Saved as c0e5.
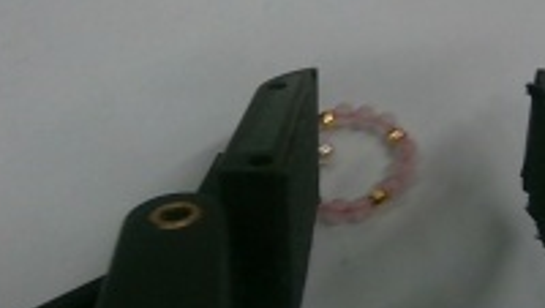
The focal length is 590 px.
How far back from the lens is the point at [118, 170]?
0.125 m
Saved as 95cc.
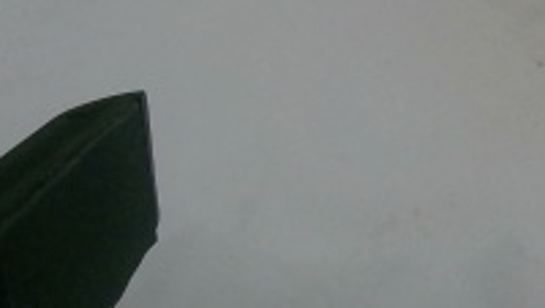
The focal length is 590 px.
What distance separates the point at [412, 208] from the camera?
0.189 m
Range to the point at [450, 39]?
0.254 m
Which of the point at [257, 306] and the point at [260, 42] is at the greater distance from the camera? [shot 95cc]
The point at [260, 42]
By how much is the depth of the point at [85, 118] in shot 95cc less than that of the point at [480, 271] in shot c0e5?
0.022 m
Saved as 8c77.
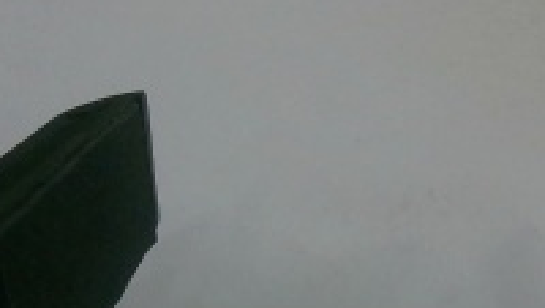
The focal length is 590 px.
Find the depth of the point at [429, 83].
0.223 m
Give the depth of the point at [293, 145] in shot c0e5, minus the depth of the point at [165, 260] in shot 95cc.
-0.095 m
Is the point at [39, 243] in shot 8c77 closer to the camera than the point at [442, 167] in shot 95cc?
Yes
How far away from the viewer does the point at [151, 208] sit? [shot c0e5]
0.074 m
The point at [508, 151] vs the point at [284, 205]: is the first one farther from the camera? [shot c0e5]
Yes
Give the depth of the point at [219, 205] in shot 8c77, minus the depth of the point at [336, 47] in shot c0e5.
0.052 m
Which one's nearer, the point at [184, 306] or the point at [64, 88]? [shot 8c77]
The point at [184, 306]
